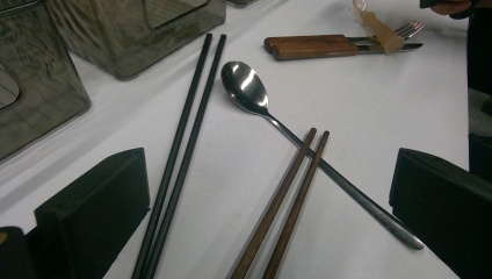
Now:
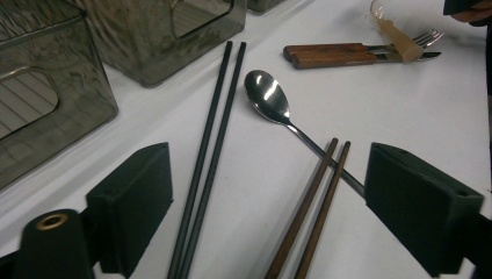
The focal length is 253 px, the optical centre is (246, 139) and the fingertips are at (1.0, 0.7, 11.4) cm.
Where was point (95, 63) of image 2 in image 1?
[61, 53]
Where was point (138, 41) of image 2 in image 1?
[109, 31]
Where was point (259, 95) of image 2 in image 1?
[236, 86]
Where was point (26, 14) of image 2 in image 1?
out of view
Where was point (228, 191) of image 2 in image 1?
[201, 183]
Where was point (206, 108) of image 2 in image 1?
[182, 100]
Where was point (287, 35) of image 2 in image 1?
[269, 28]
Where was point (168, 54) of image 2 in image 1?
[144, 45]
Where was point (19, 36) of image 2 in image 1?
out of view
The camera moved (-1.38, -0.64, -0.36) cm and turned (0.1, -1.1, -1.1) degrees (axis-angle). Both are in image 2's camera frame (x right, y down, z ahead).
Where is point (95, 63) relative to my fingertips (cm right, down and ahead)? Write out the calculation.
Match in image 1: (61, 53)
Lens distortion: small
Without the rotation = (61, 53) rotated by (-0.1, 1.1, 1.1) degrees = (70, 51)
Shift in x = 70 - 95 = -25 px
Pixels from centre = 70 - 246 = -176 px
Depth = (focal length × move right - pixels from centre × move ahead) / shift = (253 × (-1.38) - (-176) × (-0.36)) / (-25) = (-349.14 - 63.36) / (-25) = -412.5 / (-25) = 16.5 cm
Right of the camera = (x - centre x) × depth / focal length = (95 - 246) × 16.5 / 253 = -9.8 cm
Down from the camera = (y - centre y) × depth / focal length = (63 - 139) × 16.5 / 253 = -5.0 cm
Offset = (right, down, depth) - fingertips = (-9.8, -5.0, 16.5) - (1.0, 0.7, 11.4) = (-10.8, -5.7, 5.1) cm
Between the fingers? no
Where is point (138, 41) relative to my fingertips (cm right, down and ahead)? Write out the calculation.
Match in image 1: (109, 31)
Lens distortion: small
Without the rotation = (109, 31) rotated by (-0.1, 1.1, 1.1) degrees = (117, 30)
Shift in x = 117 - 138 = -21 px
Pixels from centre = 117 - 246 = -129 px
Depth = (focal length × move right - pixels from centre × move ahead) / shift = (253 × (-1.38) - (-129) × (-0.36)) / (-21) = (-349.14 - 46.44) / (-21) = -395.58 / (-21) = 18.8 cm
Right of the camera = (x - centre x) × depth / focal length = (138 - 246) × 18.8 / 253 = -8.0 cm
Down from the camera = (y - centre y) × depth / focal length = (41 - 139) × 18.8 / 253 = -7.3 cm
Offset = (right, down, depth) - fingertips = (-8.0, -7.3, 18.8) - (1.0, 0.7, 11.4) = (-9.0, -8.0, 7.4) cm
Between the fingers? no
